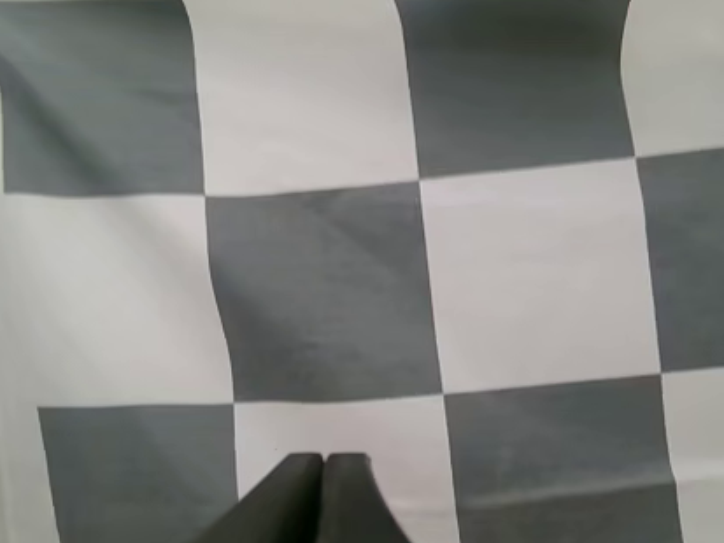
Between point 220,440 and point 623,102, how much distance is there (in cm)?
38.0

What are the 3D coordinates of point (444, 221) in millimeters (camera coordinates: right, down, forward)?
(60, -36, 496)

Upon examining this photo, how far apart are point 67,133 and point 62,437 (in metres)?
0.22

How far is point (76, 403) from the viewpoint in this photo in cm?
49.9

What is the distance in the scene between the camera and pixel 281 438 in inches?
19.13

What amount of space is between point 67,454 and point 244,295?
17.4cm

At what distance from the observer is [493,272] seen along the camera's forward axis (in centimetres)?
48.9

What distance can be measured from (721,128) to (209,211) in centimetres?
37.3

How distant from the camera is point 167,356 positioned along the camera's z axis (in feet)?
1.63

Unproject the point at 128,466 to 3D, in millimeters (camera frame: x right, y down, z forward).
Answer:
(-167, 141, 491)

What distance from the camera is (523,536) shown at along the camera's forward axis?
1.529ft

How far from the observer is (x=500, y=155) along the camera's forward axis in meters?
0.50

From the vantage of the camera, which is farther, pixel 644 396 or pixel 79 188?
pixel 79 188

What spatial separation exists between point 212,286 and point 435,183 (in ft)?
0.58

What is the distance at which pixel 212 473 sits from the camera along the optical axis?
485 mm

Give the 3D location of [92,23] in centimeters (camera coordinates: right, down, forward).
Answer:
(-20.0, -18.4, 52.7)

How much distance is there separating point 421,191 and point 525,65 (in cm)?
12.0

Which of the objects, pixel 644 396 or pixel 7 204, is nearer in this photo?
pixel 644 396

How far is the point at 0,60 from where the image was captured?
0.53 metres

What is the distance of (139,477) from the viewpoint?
1.606 ft

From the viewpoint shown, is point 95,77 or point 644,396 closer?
point 644,396
